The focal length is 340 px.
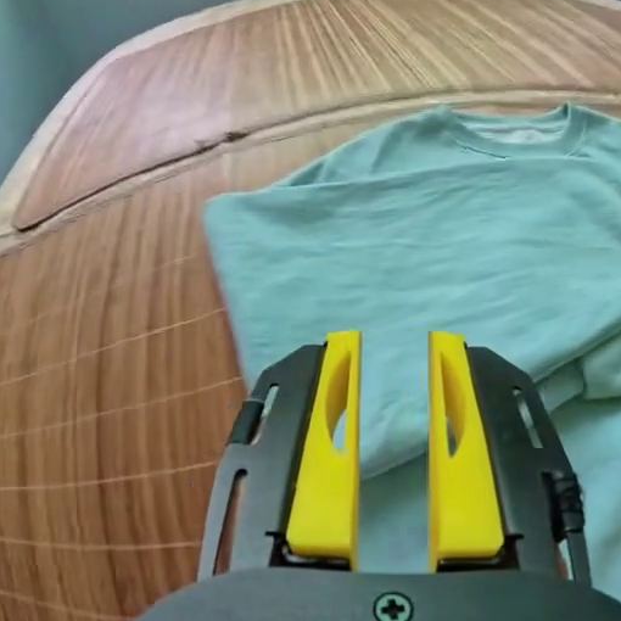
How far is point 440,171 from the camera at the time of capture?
0.913 ft

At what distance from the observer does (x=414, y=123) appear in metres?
0.300

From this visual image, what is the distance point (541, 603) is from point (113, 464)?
0.290m

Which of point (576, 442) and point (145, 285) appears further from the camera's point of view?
point (145, 285)

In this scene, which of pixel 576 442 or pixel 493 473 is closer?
pixel 493 473

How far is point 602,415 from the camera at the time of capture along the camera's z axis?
15.9 cm

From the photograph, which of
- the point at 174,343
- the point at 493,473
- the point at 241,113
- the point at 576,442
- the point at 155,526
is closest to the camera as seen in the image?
the point at 493,473

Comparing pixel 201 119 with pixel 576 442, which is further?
pixel 201 119

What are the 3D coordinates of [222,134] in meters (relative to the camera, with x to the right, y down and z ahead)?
(-0.114, -0.210, 0.389)

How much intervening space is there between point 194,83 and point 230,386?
521mm

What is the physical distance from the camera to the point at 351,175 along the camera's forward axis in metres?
0.295

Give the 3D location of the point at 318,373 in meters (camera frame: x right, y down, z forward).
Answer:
(0.002, 0.018, 0.102)

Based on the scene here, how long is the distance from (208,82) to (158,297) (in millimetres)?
402

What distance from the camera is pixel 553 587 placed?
1.40 inches

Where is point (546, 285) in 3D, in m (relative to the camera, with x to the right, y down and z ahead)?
(0.158, -0.020, 0.196)

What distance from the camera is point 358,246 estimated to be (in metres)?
0.261

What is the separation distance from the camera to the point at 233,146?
370 millimetres

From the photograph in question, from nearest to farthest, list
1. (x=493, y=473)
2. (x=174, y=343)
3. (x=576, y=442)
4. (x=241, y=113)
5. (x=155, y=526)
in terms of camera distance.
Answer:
(x=493, y=473), (x=576, y=442), (x=155, y=526), (x=174, y=343), (x=241, y=113)

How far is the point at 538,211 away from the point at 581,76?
1.210ft

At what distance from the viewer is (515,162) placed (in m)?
0.261

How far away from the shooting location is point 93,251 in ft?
1.150

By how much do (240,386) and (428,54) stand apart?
508 millimetres

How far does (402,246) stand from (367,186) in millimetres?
69
